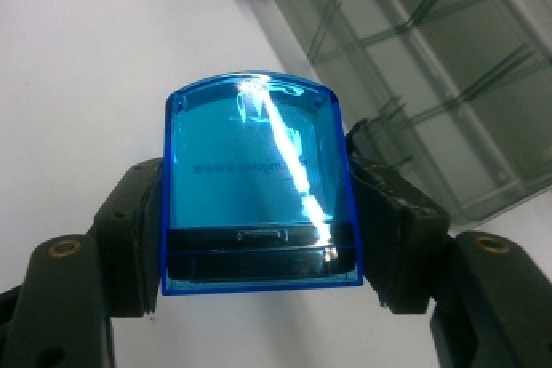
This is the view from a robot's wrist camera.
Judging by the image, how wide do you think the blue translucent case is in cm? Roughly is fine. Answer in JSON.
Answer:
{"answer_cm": 5}
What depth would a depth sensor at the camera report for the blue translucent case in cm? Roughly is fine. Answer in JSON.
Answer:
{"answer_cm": 9}
